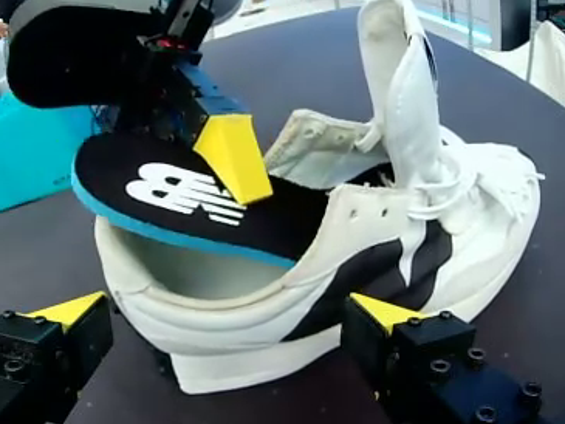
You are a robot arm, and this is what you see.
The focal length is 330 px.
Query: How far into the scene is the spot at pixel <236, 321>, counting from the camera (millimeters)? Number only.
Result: 131
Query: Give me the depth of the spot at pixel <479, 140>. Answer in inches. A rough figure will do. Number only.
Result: 12
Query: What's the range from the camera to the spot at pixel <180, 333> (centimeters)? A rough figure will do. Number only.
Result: 14
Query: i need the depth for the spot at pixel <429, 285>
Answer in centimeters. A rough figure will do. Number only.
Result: 15
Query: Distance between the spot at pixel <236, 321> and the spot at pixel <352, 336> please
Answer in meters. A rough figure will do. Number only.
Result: 0.05
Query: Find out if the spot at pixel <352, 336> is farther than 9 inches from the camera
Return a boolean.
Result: False
